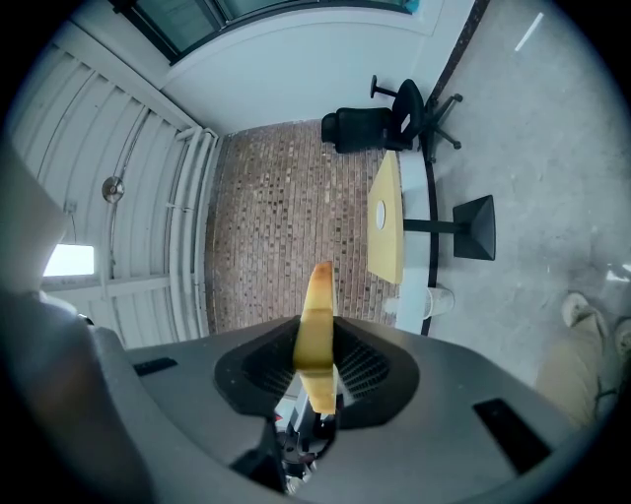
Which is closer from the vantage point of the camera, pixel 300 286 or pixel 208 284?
pixel 300 286

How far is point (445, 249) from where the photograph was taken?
3.698 feet

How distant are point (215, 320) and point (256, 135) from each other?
2.496 metres

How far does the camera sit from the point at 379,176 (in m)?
0.812

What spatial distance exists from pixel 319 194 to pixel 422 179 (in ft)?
3.559

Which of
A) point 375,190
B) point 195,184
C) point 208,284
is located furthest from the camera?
point 208,284

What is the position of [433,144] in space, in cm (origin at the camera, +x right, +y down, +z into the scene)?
(121.4, -109.4, 112.0)

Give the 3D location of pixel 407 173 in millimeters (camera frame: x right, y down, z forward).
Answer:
(936, -776, 1300)

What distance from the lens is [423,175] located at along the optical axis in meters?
1.259

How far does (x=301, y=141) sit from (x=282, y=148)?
233 millimetres

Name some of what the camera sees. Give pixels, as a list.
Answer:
- bread [317, 315]

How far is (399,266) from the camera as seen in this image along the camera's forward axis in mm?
574

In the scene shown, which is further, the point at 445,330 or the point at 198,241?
the point at 198,241

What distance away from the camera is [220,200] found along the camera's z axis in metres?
1.638

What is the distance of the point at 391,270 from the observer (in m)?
0.618

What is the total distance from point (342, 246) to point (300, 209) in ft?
1.880

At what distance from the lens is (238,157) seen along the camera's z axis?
5.300 feet

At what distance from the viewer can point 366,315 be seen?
1381 millimetres
